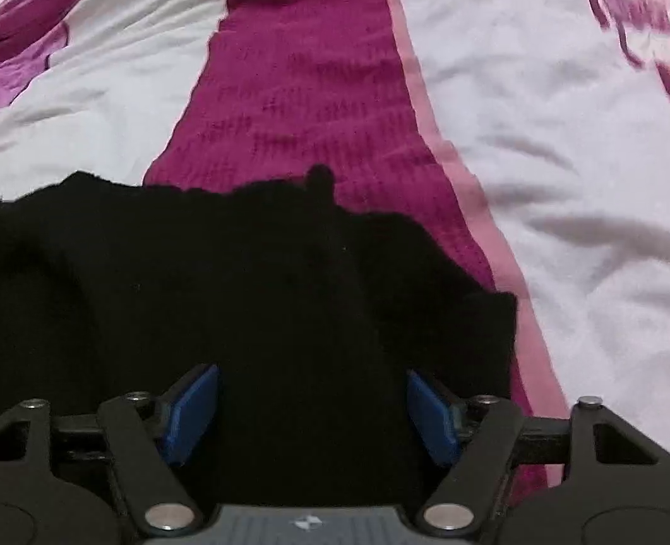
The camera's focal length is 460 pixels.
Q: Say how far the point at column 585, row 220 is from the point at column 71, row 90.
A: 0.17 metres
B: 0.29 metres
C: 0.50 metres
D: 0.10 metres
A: C: 0.50 metres
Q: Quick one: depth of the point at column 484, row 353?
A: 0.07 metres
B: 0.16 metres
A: B: 0.16 metres
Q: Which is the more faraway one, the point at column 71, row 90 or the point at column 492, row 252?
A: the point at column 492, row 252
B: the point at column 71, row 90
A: B: the point at column 71, row 90
